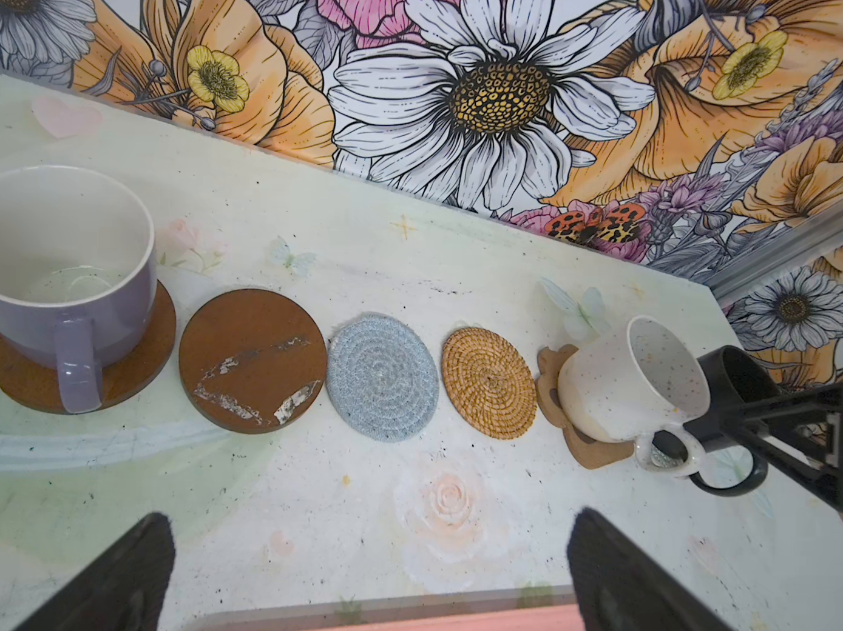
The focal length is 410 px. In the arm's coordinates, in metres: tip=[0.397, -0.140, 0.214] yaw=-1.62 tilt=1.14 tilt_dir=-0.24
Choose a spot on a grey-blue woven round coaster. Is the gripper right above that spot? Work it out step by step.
Grey-blue woven round coaster: at (382, 370)
Where the gripper would land: (242, 595)
Error right in the picture ~ 0.090 m
Error up in the picture ~ 0.153 m
Picture right, in the arm's axes = (cos(yaw), sin(yaw)) = (cos(-1.62), sin(-1.62)) = (-0.049, -0.999)
Picture up, in the arm's axes = (-sin(yaw), cos(yaw)) = (0.999, -0.049)
Move = error right * picture right + error up * picture up = 0.090 * (-0.049, -0.999) + 0.153 * (0.999, -0.049) = (0.148, -0.097) m
Target = tip + move = (0.397, -0.140) + (0.148, -0.097) = (0.545, -0.237) m
Length of the move = sqrt(0.148**2 + (-0.097)**2) = 0.177 m
Lined up (within 0.02 m)? 0.177 >= 0.02, so no
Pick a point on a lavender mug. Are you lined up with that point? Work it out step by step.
Lavender mug: at (50, 238)
Where the gripper would land: (242, 595)
Error right in the picture ~ -0.153 m
Error up in the picture ~ 0.169 m
Picture right, in the arm's axes = (cos(yaw), sin(yaw)) = (cos(-1.62), sin(-1.62)) = (-0.049, -0.999)
Picture up, in the arm's axes = (-sin(yaw), cos(yaw)) = (0.999, -0.049)
Move = error right * picture right + error up * picture up = -0.153 * (-0.049, -0.999) + 0.169 * (0.999, -0.049) = (0.176, 0.145) m
Target = tip + move = (0.397, -0.140) + (0.176, 0.145) = (0.573, 0.005) m
Length of the move = sqrt(0.176**2 + 0.145**2) = 0.228 m
Lined up (within 0.02 m)? 0.228 >= 0.02, so no
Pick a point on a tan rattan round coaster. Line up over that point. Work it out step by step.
Tan rattan round coaster: at (487, 377)
Where the gripper would land: (242, 595)
Error right in the picture ~ 0.200 m
Error up in the picture ~ 0.167 m
Picture right, in the arm's axes = (cos(yaw), sin(yaw)) = (cos(-1.62), sin(-1.62)) = (-0.049, -0.999)
Picture up, in the arm's axes = (-sin(yaw), cos(yaw)) = (0.999, -0.049)
Move = error right * picture right + error up * picture up = 0.200 * (-0.049, -0.999) + 0.167 * (0.999, -0.049) = (0.157, -0.208) m
Target = tip + move = (0.397, -0.140) + (0.157, -0.208) = (0.554, -0.348) m
Length of the move = sqrt(0.157**2 + (-0.208)**2) = 0.261 m
Lined up before moving (within 0.02 m)? 0.261 >= 0.02, so no
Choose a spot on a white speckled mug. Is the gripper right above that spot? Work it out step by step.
White speckled mug: at (633, 385)
Where the gripper would land: (242, 595)
Error right in the picture ~ 0.278 m
Error up in the picture ~ 0.134 m
Picture right, in the arm's axes = (cos(yaw), sin(yaw)) = (cos(-1.62), sin(-1.62)) = (-0.049, -0.999)
Picture up, in the arm's axes = (-sin(yaw), cos(yaw)) = (0.999, -0.049)
Move = error right * picture right + error up * picture up = 0.278 * (-0.049, -0.999) + 0.134 * (0.999, -0.049) = (0.120, -0.284) m
Target = tip + move = (0.397, -0.140) + (0.120, -0.284) = (0.517, -0.424) m
Length of the move = sqrt(0.120**2 + (-0.284)**2) = 0.308 m
Lined up (within 0.02 m)? 0.308 >= 0.02, so no
